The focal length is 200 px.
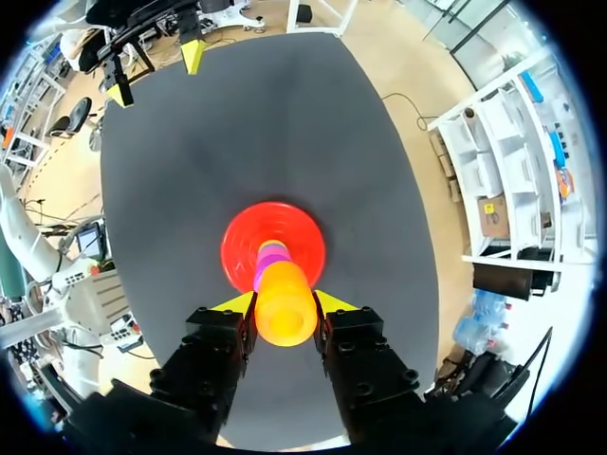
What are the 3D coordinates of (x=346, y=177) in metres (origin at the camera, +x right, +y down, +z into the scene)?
(0.099, -0.079, 0.350)

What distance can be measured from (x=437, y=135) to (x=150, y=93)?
1.659 m

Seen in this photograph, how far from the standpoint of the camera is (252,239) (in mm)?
309

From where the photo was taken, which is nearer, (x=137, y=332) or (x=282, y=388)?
(x=282, y=388)

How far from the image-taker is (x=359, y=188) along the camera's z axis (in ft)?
1.151

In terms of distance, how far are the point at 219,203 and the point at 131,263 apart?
23.7cm

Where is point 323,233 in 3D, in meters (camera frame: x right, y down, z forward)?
(0.055, 0.021, 0.342)

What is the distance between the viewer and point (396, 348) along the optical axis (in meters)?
0.347

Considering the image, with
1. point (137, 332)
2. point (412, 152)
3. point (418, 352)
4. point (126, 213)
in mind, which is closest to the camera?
point (126, 213)

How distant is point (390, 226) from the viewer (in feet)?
1.159

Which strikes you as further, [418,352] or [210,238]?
[418,352]

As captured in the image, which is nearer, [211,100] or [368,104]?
[211,100]

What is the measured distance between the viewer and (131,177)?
1.023ft

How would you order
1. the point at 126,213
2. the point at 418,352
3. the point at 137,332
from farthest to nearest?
the point at 137,332 > the point at 418,352 > the point at 126,213

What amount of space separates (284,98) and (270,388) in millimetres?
606

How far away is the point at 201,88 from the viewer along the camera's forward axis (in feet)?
1.086

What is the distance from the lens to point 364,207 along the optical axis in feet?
1.149

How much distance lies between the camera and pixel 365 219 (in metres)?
0.349

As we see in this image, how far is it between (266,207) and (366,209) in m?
0.181

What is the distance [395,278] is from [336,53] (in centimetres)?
54.5

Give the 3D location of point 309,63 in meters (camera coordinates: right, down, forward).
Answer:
(0.041, -0.362, 0.356)

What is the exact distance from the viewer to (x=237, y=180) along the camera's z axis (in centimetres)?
33.3

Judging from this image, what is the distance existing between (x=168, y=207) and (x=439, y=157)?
1.574 meters
